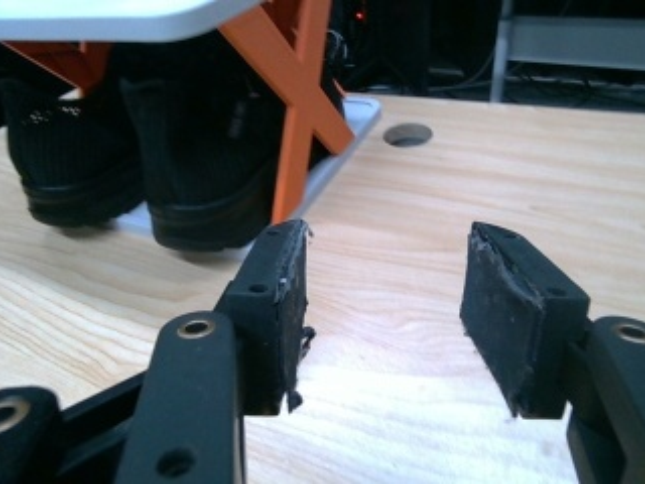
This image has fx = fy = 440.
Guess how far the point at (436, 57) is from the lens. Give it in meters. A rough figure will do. 1.97m
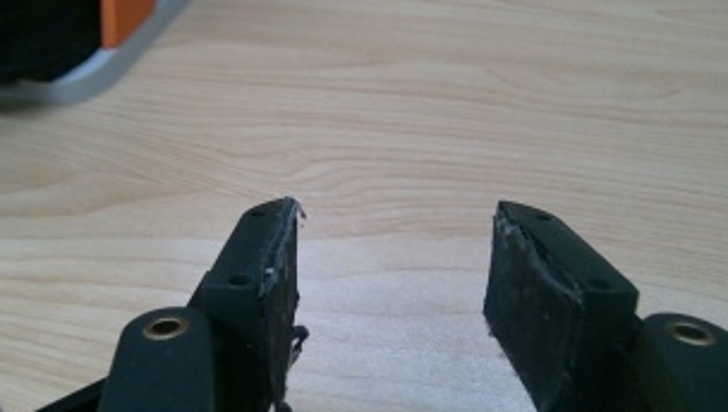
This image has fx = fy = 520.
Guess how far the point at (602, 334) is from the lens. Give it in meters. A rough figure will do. 0.07m
